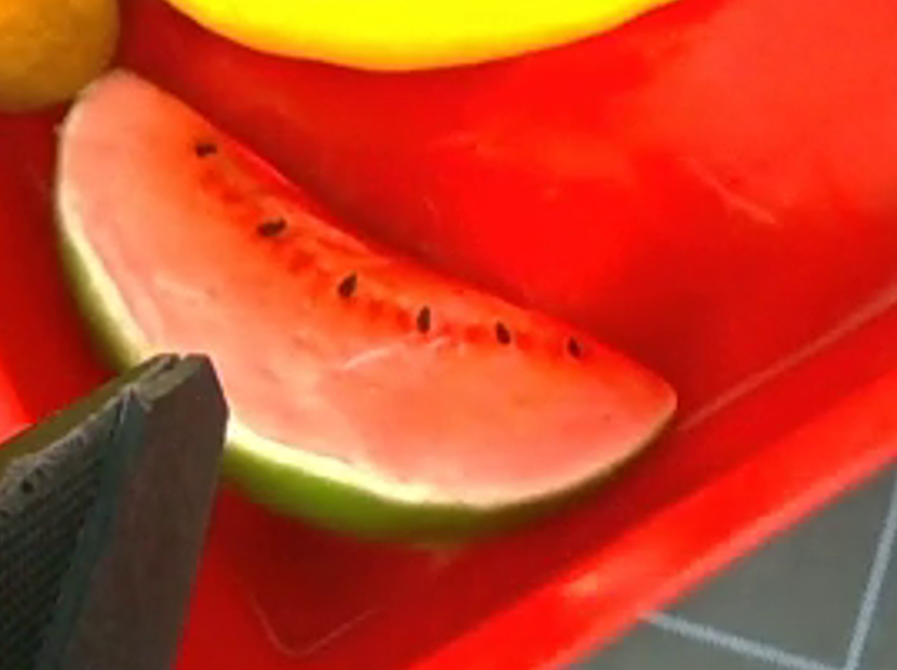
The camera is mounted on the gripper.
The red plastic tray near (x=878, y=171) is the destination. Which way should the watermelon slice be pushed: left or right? Right
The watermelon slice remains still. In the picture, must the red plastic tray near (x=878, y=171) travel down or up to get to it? Down
